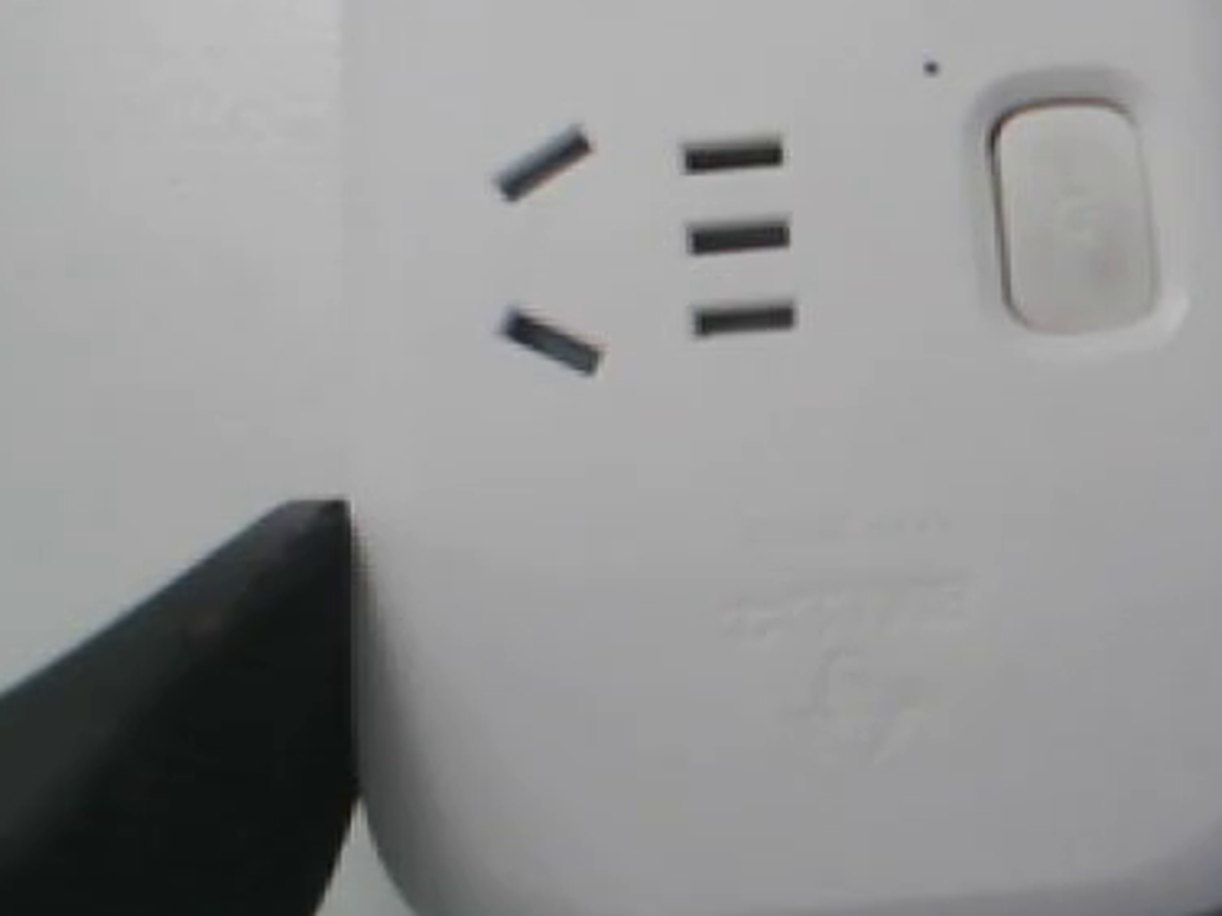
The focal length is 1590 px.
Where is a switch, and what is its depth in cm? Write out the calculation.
Pixel: (1074, 177)
Endpoints: (1064, 106), (1086, 332)
Size in pixels = √((1086 - 1064)² + (332 - 106)²) = 227 px
Real size ≈ 1.7 cm
Depth = focal length × real size / size in pixels = 1590 × 1.7 / 227 = 11.9 cm
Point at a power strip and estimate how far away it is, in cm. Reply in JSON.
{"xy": [840, 508], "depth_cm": 11.1}
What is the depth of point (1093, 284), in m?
0.114
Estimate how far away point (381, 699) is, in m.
0.110
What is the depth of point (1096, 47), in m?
0.116
